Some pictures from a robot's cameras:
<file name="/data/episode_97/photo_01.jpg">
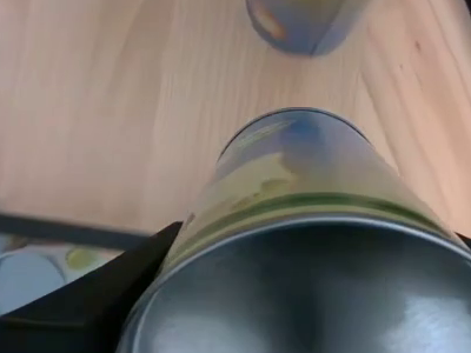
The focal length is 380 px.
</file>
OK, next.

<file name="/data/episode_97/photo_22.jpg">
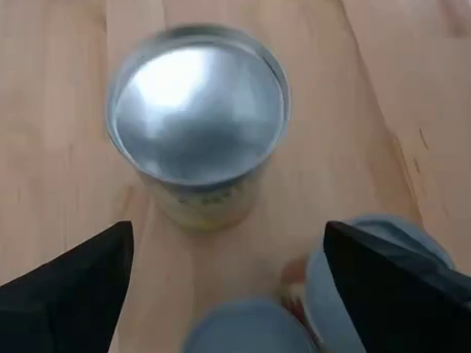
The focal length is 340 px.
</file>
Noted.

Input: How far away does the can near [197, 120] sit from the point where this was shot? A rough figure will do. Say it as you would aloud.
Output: Twelve centimetres.
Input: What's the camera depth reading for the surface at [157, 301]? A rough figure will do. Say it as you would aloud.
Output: Nineteen centimetres.
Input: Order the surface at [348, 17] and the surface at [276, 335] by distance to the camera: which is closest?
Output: The surface at [276, 335].
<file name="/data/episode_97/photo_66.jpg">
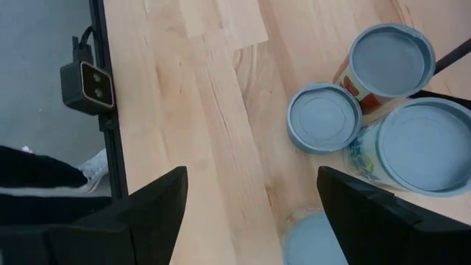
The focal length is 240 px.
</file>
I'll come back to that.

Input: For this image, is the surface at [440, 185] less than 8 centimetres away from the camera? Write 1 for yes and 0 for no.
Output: 0
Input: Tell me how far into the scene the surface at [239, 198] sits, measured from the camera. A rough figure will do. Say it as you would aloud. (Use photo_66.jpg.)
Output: Twenty-four centimetres.
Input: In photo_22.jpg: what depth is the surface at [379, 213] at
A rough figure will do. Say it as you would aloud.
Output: Twenty-one centimetres.
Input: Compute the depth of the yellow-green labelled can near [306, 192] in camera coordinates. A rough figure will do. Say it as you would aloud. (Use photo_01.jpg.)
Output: Seven centimetres.
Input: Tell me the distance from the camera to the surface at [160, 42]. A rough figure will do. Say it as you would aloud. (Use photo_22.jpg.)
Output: Twelve centimetres.
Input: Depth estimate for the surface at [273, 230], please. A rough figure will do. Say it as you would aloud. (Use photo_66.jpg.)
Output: Twenty-three centimetres.
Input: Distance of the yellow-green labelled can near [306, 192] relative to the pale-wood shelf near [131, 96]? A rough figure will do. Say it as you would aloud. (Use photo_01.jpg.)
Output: Eighteen centimetres.
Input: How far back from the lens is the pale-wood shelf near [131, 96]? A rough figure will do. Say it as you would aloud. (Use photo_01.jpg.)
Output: Twenty-three centimetres.
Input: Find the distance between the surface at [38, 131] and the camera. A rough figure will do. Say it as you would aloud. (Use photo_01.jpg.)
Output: Twenty-three centimetres.
